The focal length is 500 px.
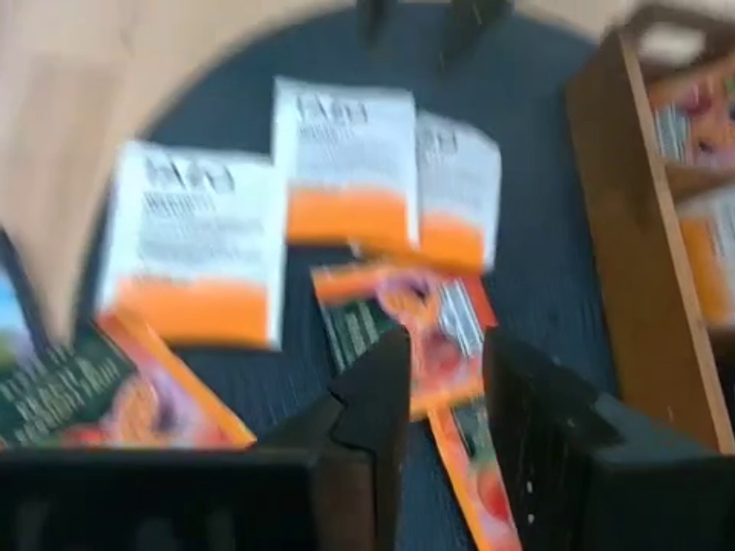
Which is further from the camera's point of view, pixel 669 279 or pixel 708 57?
pixel 708 57

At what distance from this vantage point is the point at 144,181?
20.9cm

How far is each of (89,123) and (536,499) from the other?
0.228 metres

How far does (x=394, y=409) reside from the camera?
0.236 ft

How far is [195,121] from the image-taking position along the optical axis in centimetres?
22.9

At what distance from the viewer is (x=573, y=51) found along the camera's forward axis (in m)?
0.302

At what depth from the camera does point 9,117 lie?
0.704 ft

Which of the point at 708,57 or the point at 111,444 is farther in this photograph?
the point at 708,57

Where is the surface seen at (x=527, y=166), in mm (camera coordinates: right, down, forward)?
(86, -59, 262)

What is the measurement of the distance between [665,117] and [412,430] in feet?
0.736

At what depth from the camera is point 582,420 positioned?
0.214 feet

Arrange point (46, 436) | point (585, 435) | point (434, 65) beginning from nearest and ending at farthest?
point (585, 435)
point (46, 436)
point (434, 65)

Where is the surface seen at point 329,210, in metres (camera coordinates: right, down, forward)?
(-0.016, -0.029, 0.222)

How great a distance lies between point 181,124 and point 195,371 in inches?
4.36

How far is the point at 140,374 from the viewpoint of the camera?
0.183 metres

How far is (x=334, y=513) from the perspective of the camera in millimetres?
38

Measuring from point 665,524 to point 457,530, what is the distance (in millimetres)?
163
